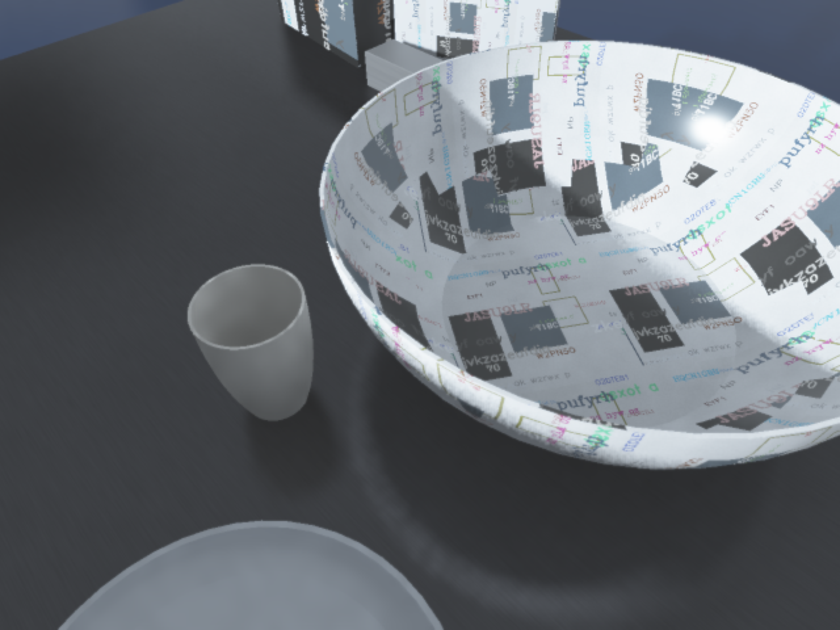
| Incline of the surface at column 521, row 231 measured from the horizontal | 0 deg |
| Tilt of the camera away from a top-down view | 42 deg |
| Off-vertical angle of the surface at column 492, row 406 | 8 deg |
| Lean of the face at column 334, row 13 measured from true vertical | 0 deg |
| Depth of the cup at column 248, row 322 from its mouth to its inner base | 6.2 cm |
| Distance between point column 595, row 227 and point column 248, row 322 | 21.0 cm |
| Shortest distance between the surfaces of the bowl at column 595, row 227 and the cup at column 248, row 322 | 1.6 cm |
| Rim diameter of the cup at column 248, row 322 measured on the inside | 4.4 cm |
